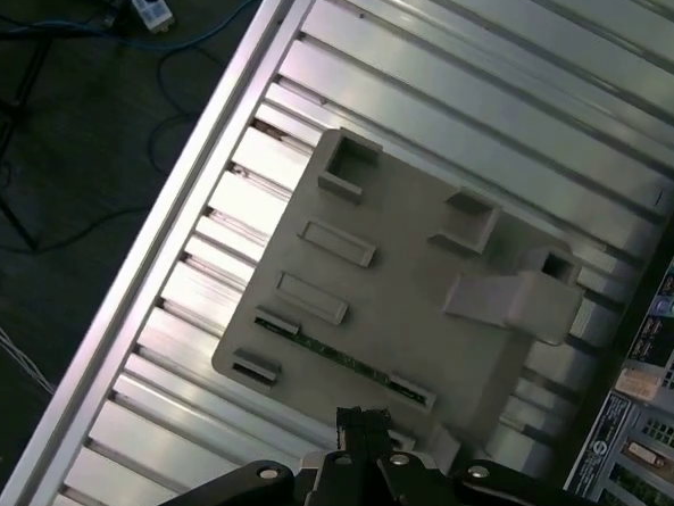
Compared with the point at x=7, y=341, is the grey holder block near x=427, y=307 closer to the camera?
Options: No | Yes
Yes
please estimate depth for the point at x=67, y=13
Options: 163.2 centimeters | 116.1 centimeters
116.1 centimeters
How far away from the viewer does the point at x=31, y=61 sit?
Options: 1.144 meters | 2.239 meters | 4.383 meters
1.144 meters
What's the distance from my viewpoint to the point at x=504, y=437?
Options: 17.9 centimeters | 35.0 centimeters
35.0 centimeters
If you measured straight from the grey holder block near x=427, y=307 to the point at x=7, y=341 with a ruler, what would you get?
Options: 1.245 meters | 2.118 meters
1.245 meters
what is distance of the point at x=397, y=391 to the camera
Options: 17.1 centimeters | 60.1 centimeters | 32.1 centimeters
32.1 centimeters
